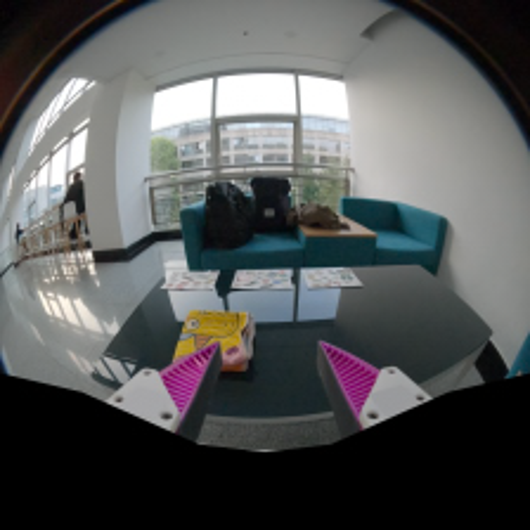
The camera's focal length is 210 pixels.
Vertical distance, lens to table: 36 cm
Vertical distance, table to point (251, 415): 0 cm
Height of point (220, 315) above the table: 4 cm
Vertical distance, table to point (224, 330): 3 cm
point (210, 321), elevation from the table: 3 cm
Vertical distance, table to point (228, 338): 3 cm
